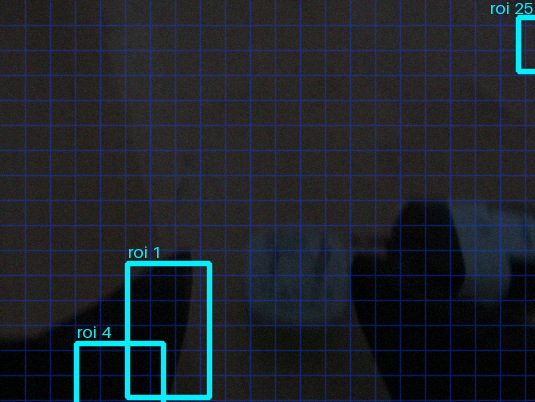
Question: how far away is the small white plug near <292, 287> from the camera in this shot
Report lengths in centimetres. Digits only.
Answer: 9.2

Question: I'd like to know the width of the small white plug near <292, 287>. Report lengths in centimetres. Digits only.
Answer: 2.8

